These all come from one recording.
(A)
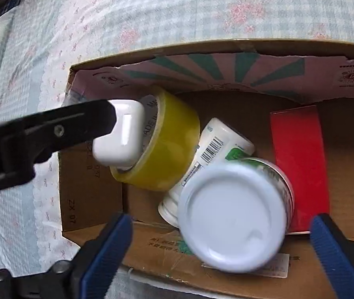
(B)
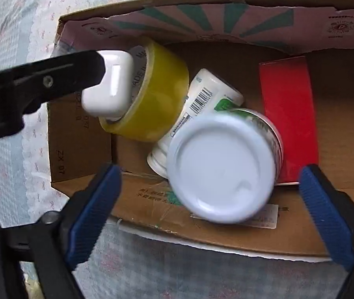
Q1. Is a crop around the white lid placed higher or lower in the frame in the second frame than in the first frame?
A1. higher

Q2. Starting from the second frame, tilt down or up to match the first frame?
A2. up

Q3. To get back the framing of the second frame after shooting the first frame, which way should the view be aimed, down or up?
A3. down

